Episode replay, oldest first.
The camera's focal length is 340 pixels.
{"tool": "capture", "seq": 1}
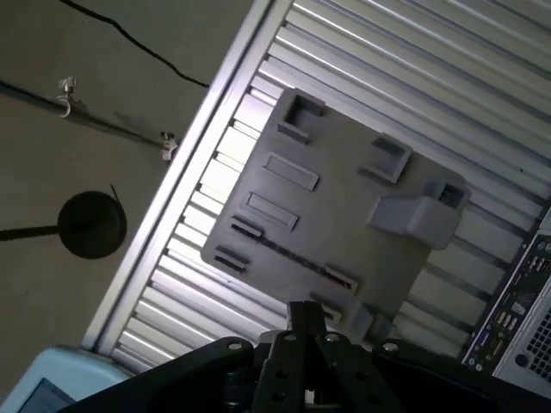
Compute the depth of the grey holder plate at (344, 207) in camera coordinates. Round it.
14 inches
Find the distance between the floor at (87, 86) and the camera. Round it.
46 inches
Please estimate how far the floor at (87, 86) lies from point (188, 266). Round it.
43 inches
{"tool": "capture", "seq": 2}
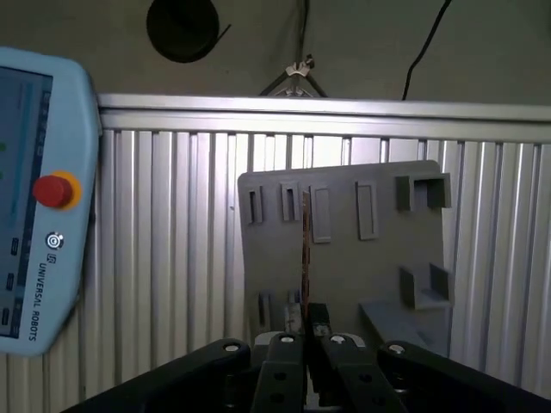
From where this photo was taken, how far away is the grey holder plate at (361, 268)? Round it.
14 inches
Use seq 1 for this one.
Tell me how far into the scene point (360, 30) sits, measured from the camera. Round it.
14 inches
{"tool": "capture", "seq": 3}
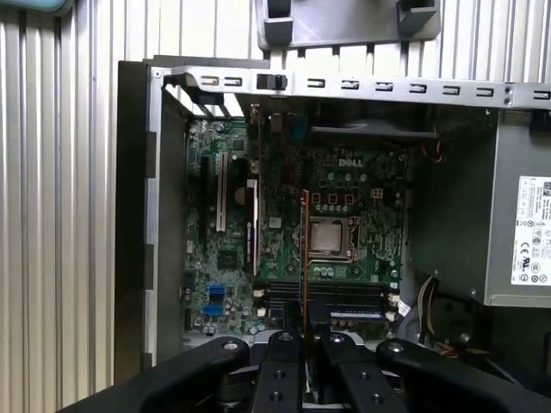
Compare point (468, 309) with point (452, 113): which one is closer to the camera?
point (452, 113)
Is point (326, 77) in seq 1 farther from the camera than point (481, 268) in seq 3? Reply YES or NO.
YES
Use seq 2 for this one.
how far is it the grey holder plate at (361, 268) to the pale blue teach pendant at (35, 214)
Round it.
13 inches
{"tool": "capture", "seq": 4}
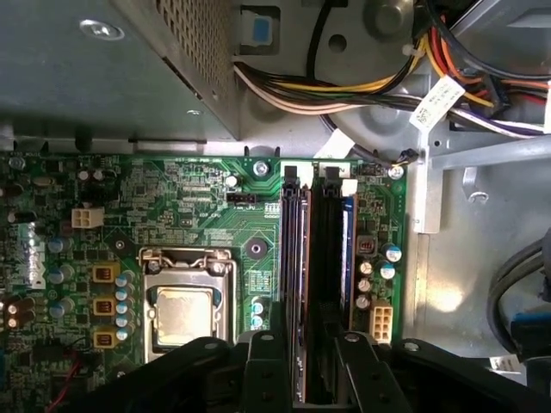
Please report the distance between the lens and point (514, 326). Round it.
8 inches
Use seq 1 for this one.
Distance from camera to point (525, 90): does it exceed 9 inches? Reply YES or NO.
YES
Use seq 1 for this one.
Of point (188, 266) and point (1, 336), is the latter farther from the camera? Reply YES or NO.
YES
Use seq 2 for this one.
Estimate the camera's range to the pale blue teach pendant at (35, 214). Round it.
13 inches
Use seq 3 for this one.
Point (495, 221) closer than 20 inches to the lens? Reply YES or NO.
YES
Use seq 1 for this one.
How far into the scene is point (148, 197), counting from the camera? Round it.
46 inches
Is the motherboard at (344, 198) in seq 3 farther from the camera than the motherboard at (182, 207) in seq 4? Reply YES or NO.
YES
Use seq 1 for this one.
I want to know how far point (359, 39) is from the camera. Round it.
14 inches
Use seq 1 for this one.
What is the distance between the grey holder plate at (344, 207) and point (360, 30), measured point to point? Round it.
7 inches
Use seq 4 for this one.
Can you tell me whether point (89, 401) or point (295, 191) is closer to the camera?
point (89, 401)
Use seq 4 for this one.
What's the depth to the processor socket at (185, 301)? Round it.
7 inches
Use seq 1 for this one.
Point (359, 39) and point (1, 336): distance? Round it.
60 inches
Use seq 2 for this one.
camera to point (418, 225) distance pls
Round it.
14 inches
